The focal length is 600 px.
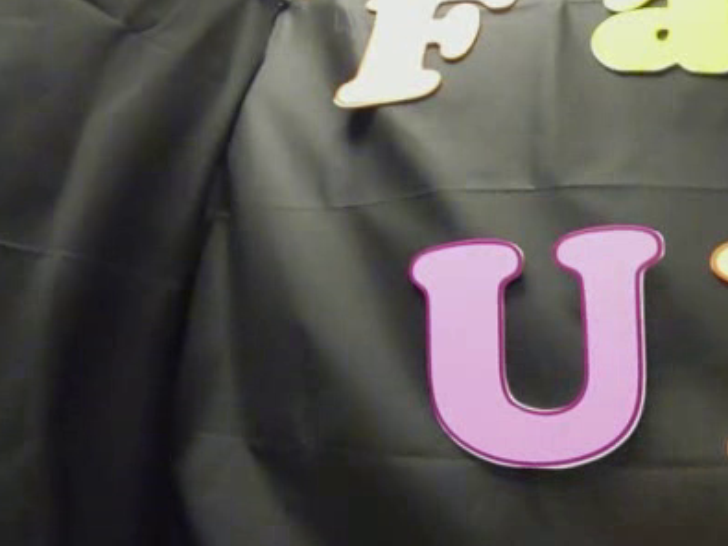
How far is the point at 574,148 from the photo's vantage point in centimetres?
75.2

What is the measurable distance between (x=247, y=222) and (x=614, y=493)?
2.387 ft

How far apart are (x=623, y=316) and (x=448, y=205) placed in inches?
11.89

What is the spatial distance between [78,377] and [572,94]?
0.83 m

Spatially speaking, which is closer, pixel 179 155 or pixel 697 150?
pixel 697 150

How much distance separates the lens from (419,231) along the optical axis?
822 mm

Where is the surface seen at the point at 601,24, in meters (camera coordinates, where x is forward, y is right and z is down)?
(0.804, 0.330, -0.456)

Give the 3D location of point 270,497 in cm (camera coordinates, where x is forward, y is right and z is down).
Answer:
(83.9, -16.4, 36.9)

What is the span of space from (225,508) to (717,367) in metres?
0.75

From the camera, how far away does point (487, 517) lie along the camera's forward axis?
669 mm

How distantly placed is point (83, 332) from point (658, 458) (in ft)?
2.61

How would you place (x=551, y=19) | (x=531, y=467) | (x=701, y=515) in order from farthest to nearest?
1. (x=551, y=19)
2. (x=531, y=467)
3. (x=701, y=515)

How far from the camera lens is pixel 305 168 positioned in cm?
95.9

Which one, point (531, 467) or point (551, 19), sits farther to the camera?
point (551, 19)

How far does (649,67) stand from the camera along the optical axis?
74.8 cm

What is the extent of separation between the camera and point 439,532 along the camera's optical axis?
0.70 m

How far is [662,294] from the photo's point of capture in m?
0.63

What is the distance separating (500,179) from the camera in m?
0.79

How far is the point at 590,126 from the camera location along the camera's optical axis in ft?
2.47

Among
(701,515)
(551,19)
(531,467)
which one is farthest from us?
(551,19)

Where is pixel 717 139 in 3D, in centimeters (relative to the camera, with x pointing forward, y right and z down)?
(65.9, 44.5, -21.8)

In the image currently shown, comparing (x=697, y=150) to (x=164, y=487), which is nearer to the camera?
(x=697, y=150)

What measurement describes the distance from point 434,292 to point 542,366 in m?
0.18
